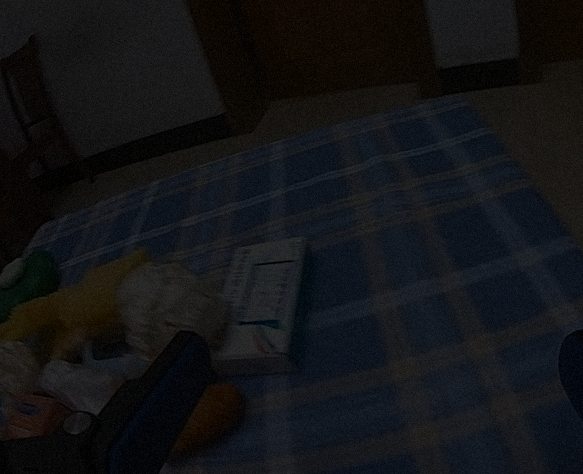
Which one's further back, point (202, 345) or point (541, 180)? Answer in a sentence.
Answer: Checking point (202, 345) against point (541, 180), the farther from the camera turns out to be point (541, 180).
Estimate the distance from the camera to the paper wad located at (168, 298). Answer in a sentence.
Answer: The camera is separated from the paper wad located at (168, 298) by 7.4 in.
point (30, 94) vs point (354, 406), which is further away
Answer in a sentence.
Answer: Depth comparison of point (30, 94) and point (354, 406): the farther is point (30, 94).
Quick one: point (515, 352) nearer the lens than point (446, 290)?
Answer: yes
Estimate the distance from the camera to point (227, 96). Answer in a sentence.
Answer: Seen from the camera, point (227, 96) lies at a depth of 71.8 in.
